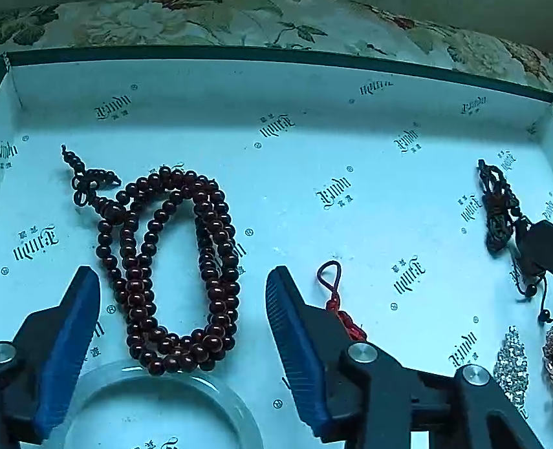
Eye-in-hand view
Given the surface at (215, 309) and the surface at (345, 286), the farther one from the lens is the surface at (345, 286).
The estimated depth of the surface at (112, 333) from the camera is 12.4 centimetres.
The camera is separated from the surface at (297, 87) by 17.8 centimetres.
